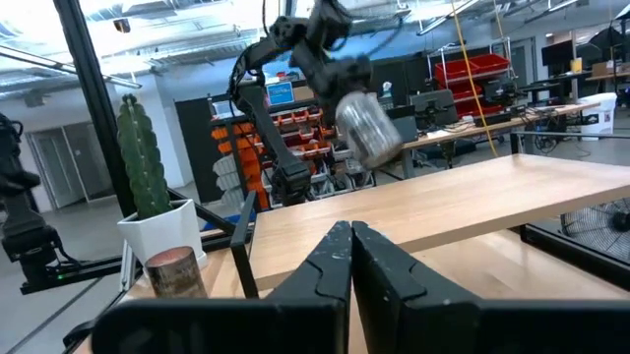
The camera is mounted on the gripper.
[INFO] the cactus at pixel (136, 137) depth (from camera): 60.1 cm
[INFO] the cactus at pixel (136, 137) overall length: 23.7 cm
